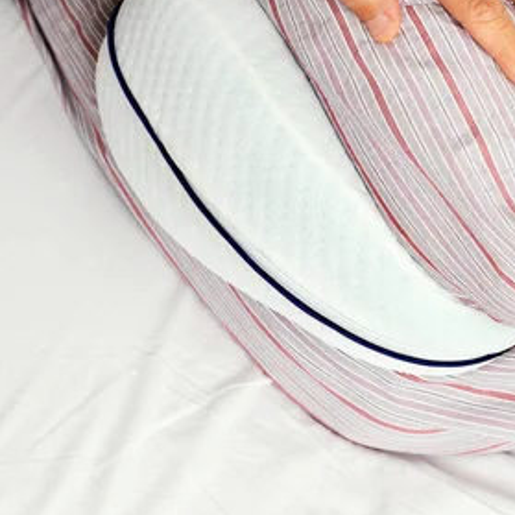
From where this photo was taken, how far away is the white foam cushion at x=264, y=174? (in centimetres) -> 85.3 cm.
